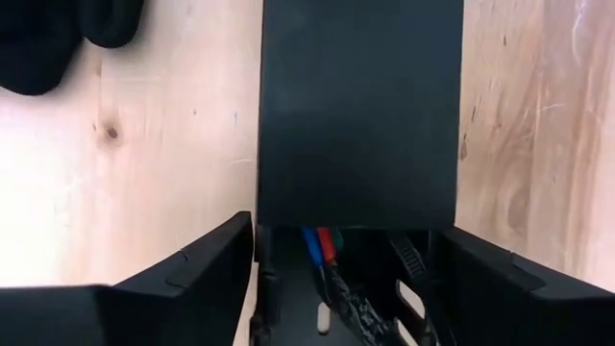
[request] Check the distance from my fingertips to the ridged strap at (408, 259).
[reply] The separation between the fingertips and the ridged strap at (408, 259) measures 0.029 metres.
